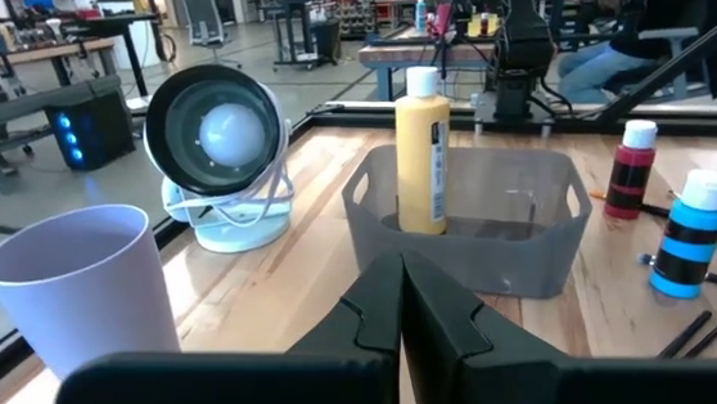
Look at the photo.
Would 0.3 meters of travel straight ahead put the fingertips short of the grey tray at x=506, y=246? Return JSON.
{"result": false}

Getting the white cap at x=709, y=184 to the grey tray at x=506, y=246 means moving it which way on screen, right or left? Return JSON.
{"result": "left"}

